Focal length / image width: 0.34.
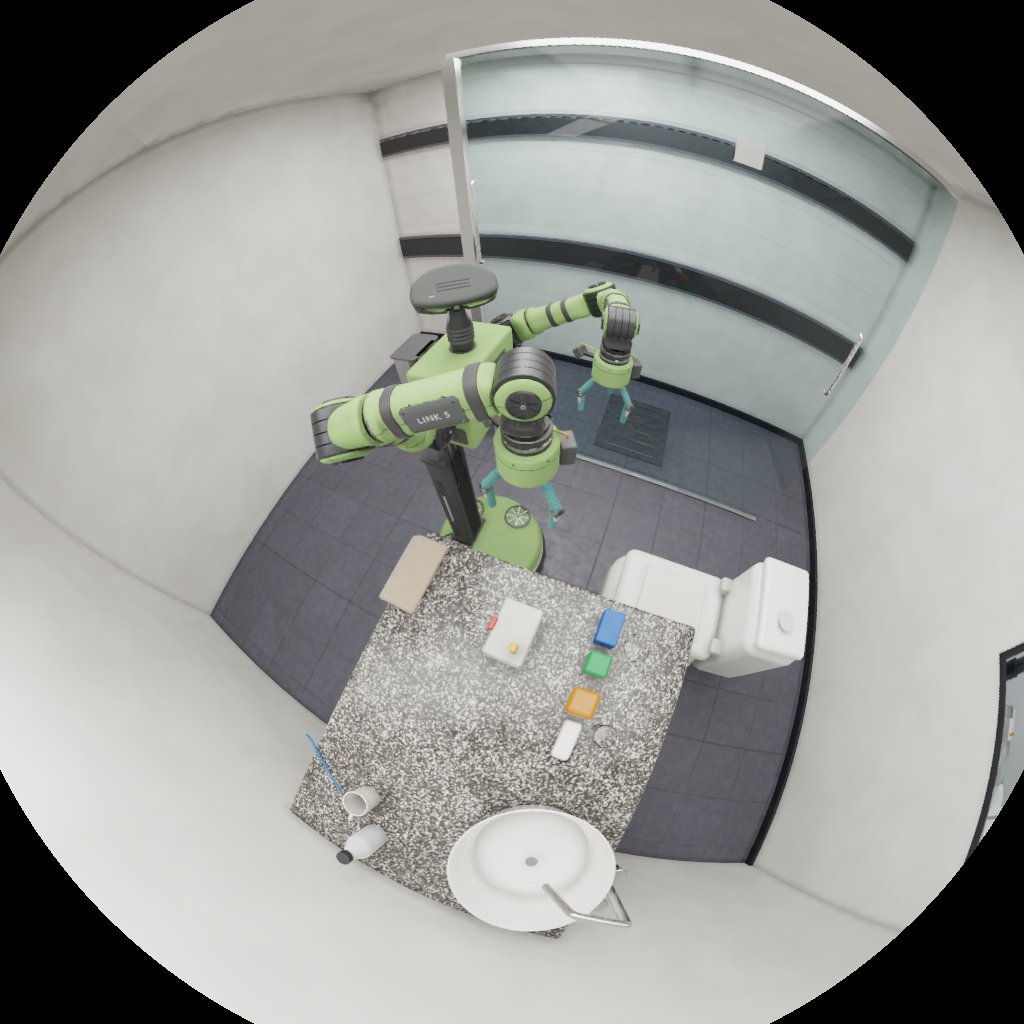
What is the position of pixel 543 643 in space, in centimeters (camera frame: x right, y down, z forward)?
(8.0, 33.5, 83.4)

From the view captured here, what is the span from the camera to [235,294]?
1260 mm

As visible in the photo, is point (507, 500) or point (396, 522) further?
point (396, 522)

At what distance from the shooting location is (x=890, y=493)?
1.07 metres

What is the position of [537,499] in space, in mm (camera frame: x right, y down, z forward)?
(155, -76, 2101)

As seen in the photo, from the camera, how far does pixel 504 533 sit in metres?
1.73

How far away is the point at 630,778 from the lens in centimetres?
63.6

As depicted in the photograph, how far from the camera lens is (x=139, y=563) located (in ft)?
3.77

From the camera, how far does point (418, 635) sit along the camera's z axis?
2.803 ft

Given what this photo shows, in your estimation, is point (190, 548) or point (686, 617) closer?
point (686, 617)

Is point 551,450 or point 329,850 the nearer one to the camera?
point 551,450

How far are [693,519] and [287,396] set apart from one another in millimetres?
2858

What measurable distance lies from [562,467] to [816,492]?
2007 millimetres

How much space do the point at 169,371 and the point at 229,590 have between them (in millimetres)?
1526

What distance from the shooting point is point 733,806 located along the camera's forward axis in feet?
3.56

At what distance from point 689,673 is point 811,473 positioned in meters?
1.93

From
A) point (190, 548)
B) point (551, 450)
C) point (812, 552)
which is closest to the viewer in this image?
point (551, 450)

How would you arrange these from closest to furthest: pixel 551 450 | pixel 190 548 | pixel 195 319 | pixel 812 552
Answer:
pixel 551 450 < pixel 195 319 < pixel 190 548 < pixel 812 552

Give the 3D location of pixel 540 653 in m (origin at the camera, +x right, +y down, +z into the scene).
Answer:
(0.072, 0.357, 0.821)

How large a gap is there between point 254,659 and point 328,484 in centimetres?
132.6

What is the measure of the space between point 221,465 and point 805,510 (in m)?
4.09

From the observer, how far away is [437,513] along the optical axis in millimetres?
2083

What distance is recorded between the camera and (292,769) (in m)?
0.80
